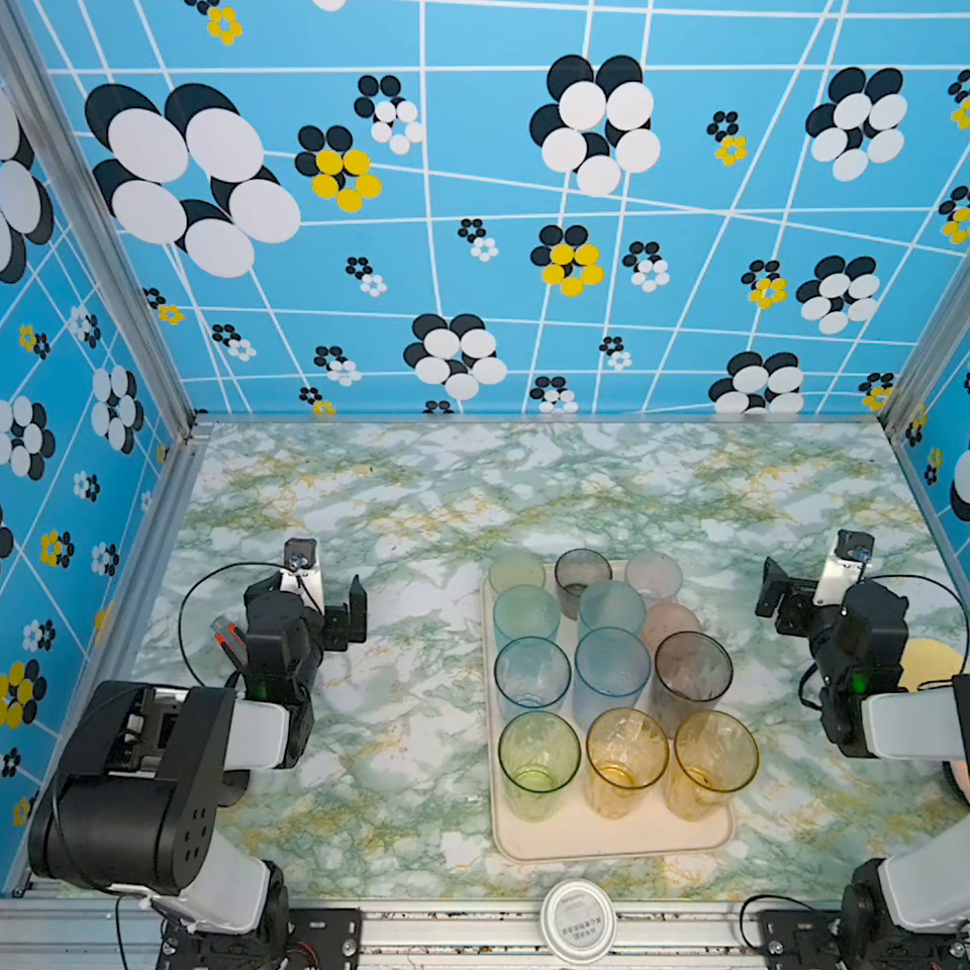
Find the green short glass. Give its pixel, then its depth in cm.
(536, 765), 85.7 cm
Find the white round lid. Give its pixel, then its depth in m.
(576, 925), 0.714 m
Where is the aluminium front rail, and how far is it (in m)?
(474, 967), 0.745 m
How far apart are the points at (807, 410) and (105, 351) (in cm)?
110.1
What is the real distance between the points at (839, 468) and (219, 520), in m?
0.953
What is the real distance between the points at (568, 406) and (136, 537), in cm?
72.1
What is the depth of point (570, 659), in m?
0.810
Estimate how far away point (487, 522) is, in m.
1.099
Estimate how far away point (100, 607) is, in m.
1.049
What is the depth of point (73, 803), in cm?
45.9
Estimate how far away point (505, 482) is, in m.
1.148
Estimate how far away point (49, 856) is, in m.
0.447
